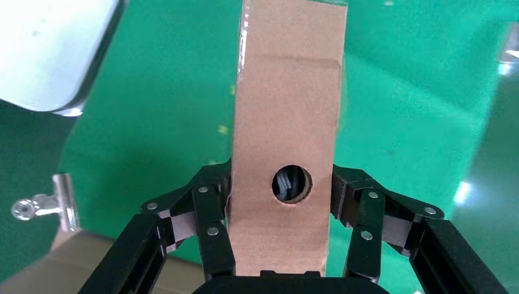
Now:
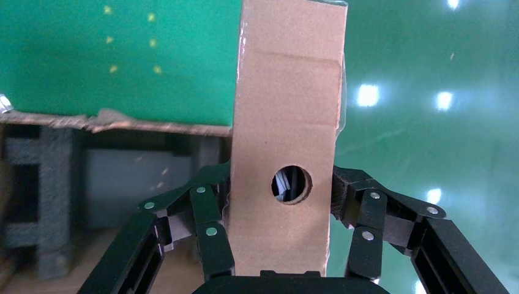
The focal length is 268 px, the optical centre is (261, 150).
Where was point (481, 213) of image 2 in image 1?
out of view
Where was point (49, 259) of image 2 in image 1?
out of view
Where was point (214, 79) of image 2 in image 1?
hidden
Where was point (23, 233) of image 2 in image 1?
out of view
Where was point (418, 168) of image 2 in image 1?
out of view
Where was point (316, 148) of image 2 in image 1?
moved
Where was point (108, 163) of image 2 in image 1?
out of view
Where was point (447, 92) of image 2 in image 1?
out of view
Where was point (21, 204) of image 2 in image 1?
out of view
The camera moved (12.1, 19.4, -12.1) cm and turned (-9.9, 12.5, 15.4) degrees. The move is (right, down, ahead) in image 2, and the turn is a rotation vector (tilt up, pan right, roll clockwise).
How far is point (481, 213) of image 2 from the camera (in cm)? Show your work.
Match in image 1: out of view, so can't triangulate
Depth by eye: about 89.6 cm
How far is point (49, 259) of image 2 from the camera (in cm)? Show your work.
Match in image 1: out of view, so can't triangulate
Depth by eye: about 43.4 cm
